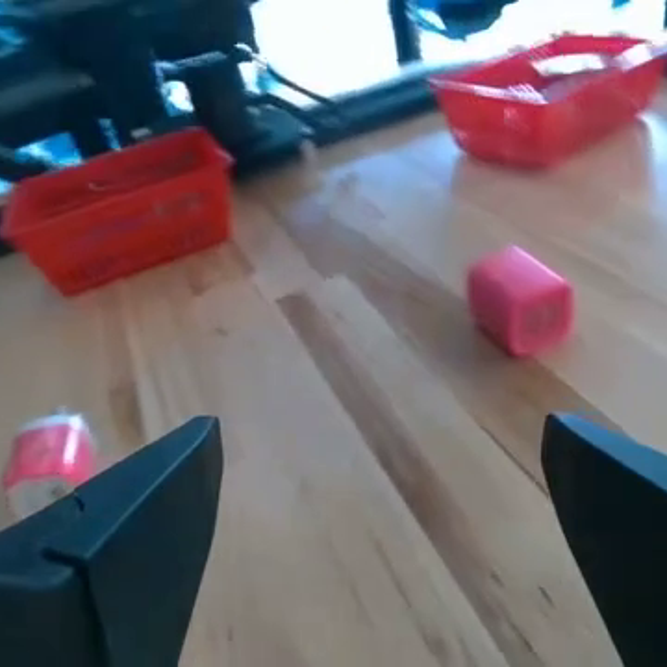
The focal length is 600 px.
Could you estimate how far the pink cube is from the fingertips of the gripper? Use cm. Roughly is fine. Number only. Answer: 17
